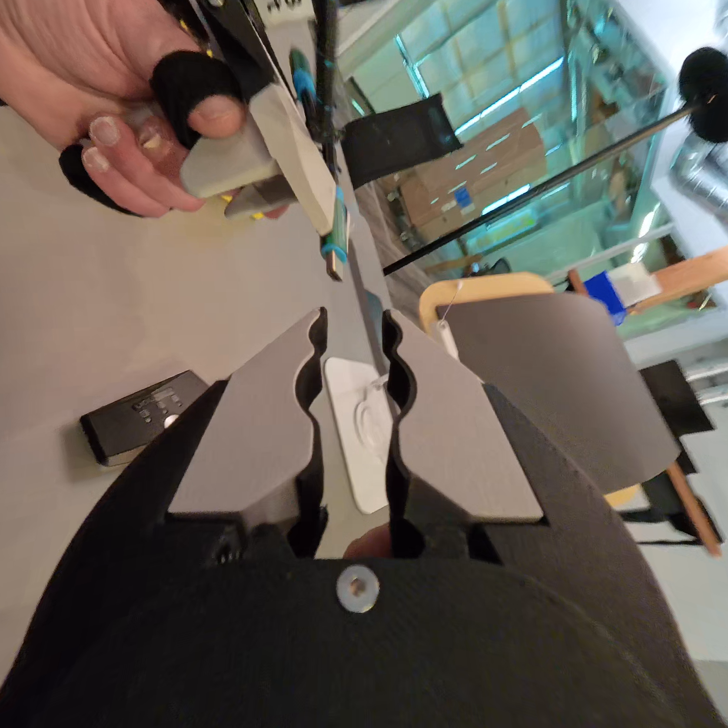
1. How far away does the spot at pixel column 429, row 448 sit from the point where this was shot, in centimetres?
7.7 centimetres
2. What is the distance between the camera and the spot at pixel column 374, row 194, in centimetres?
379.3 centimetres
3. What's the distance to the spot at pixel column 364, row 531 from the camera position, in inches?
18.3 inches
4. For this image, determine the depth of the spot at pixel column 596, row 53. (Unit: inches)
160.8 inches
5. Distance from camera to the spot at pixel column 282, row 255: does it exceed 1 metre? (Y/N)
N
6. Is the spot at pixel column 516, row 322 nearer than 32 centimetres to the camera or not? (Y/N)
N
